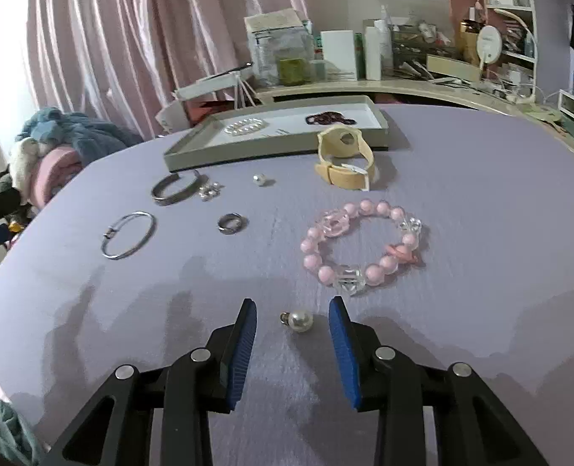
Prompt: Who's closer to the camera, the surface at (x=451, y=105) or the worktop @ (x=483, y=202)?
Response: The worktop @ (x=483, y=202), it seems.

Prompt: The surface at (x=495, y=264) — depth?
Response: Around 13.8 cm.

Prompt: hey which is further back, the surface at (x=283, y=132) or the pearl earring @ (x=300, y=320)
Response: The more distant is the surface at (x=283, y=132).

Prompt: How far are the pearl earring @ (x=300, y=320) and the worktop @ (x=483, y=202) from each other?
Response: They're about 19.6 cm apart.

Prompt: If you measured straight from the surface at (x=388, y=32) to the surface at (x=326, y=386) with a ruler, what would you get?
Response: 113.2 cm

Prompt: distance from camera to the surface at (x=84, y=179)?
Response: Depth: 47.5 cm.

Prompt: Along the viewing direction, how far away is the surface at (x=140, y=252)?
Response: Around 21.4 cm.

